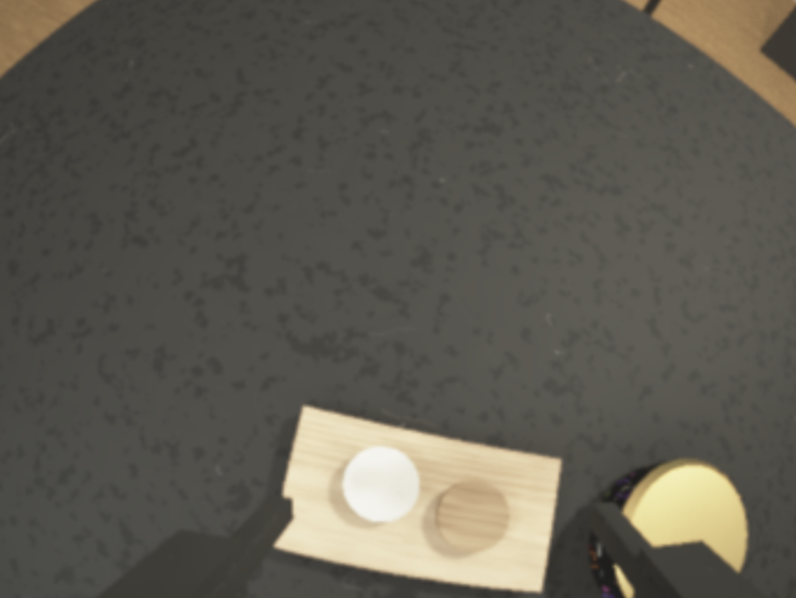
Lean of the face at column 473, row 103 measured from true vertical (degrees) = 90
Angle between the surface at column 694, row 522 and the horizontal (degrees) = 0
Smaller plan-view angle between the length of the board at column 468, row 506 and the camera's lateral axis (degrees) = 12
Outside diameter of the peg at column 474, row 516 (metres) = 0.032
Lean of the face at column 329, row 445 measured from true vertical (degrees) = 90
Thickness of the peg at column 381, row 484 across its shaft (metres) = 0.032
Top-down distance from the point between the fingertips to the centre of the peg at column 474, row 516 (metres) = 0.023
